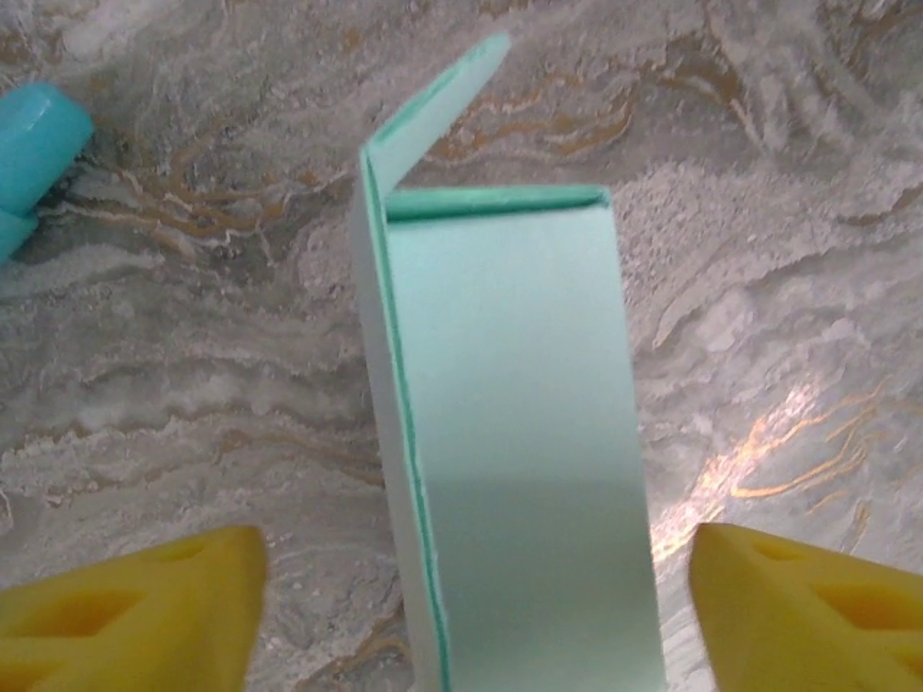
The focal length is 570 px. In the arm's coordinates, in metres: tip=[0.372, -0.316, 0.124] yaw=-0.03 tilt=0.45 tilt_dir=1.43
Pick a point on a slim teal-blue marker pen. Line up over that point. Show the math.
Slim teal-blue marker pen: at (32, 152)
Spot straight below the gripper: (460, 449)
Gap right in the image ≈ -0.126 m
Gap up in the image ≈ 0.092 m
Image right, in the arm's axes = (cos(yaw), sin(yaw)) = (cos(-0.03), sin(-0.03)) = (1.000, -0.030)
Image up, in the arm's axes = (-sin(yaw), cos(yaw)) = (0.030, 1.000)
Move = gap right × image right + gap up × image up = -0.126 × (1.000, -0.030) + 0.092 × (0.030, 1.000) = (-0.123, 0.096) m
Target = tip + move = (0.372, -0.316) + (-0.123, 0.096) = (0.249, -0.220) m
Distance to move = √((-0.123)² + 0.096²) = 0.156 m
Lined up already (within 0.02 m)? 0.156 ≥ 0.02, so no
